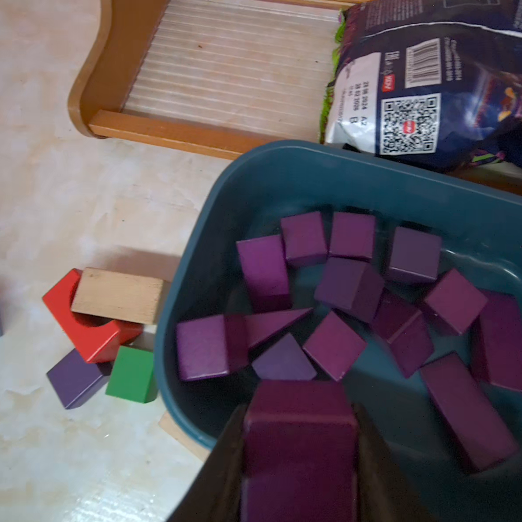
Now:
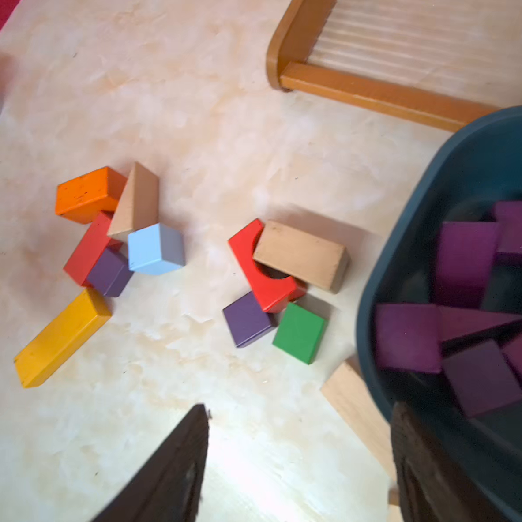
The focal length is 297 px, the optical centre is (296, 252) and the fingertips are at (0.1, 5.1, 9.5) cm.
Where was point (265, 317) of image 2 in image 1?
[96, 369]
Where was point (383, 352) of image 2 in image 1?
[183, 367]
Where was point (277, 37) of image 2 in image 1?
[77, 88]
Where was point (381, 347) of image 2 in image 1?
[182, 363]
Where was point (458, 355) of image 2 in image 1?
[265, 353]
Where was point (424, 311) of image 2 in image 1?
[215, 321]
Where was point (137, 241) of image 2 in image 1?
out of view
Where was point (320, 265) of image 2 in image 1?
[141, 302]
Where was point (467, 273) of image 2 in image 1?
[269, 282]
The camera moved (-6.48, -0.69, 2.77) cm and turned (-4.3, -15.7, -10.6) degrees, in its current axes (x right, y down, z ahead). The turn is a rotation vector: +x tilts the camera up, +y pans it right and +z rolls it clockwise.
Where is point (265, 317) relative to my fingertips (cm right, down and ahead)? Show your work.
In image 1: (96, 369)
Lens distortion: small
With the camera's turn undone = (96, 369) rotated by (4.3, 15.7, 10.6) degrees = (188, 305)
Shift in x = 188 - 265 = -77 px
Pixels from centre = 188 - 296 = -108 px
Depth = (focal length * move right - pixels from centre * move ahead) / shift = (297 * (-6.48) - (-108) * 2.77) / (-77) = (-1924.56 - (-299.16)) / (-77) = -1625.4 / (-77) = 21.1 cm
Right of the camera ~ -2.2 cm
Down from the camera ~ 4.3 cm
Offset = (right, down, depth) - fingertips = (-2.2, 4.3, 21.1) - (0.1, 5.1, 9.5) = (-2.3, -0.8, 11.6) cm
Would closing now pinch that exact spot? no
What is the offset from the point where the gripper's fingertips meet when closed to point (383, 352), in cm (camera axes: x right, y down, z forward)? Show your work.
In image 1: (183, 367)
Lens distortion: small
With the camera's turn undone = (183, 367) rotated by (4.3, 15.7, 10.6) degrees = (255, 322)
Shift in x = 255 - 383 = -128 px
Pixels from centre = 255 - 296 = -41 px
Depth = (focal length * move right - pixels from centre * move ahead) / shift = (297 * (-6.48) - (-41) * 2.77) / (-128) = (-1924.56 - (-113.57)) / (-128) = -1810.99 / (-128) = 14.1 cm
Right of the camera ~ 4.1 cm
Down from the camera ~ 4.5 cm
Offset = (right, down, depth) - fingertips = (4.1, 4.5, 14.1) - (0.1, 5.1, 9.5) = (4.0, -0.6, 4.6) cm
Would closing now pinch that exact spot? no
